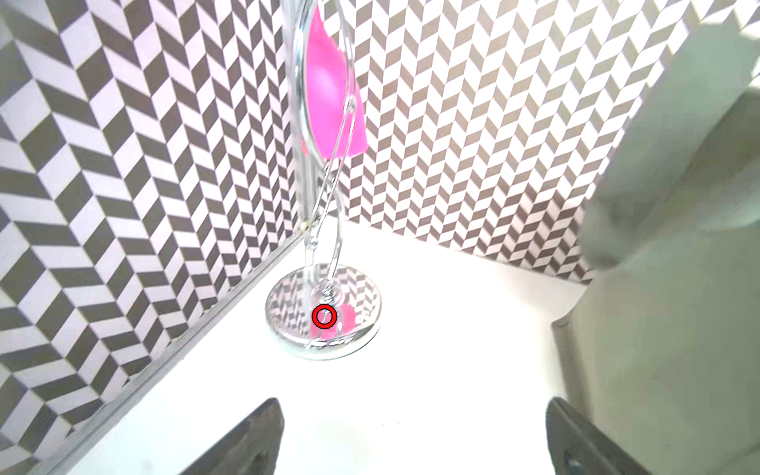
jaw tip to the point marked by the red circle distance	0.271 m
